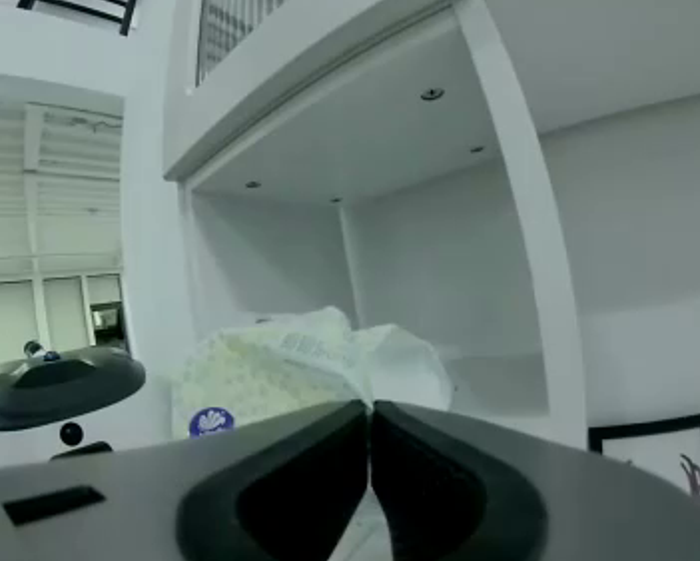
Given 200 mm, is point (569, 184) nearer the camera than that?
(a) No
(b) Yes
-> (a) No
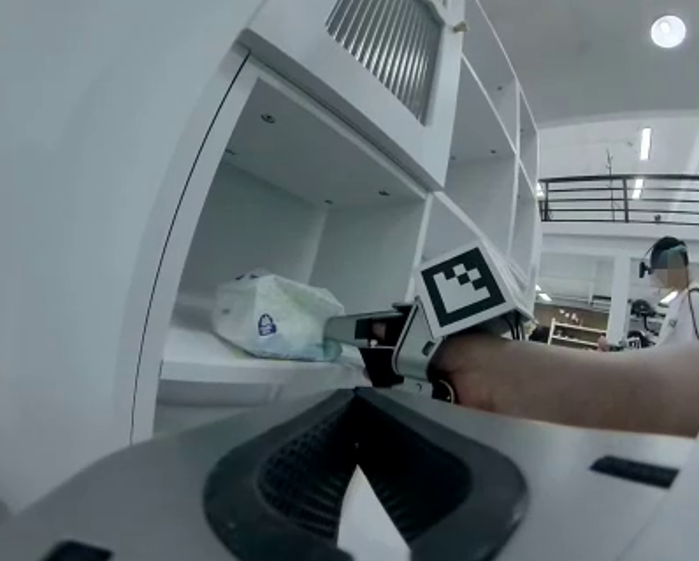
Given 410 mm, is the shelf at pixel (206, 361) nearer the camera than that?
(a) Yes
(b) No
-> (a) Yes
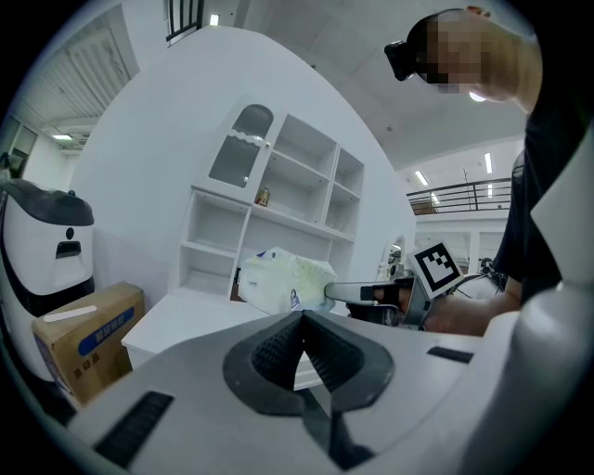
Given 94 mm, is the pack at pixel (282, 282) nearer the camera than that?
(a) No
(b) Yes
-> (a) No
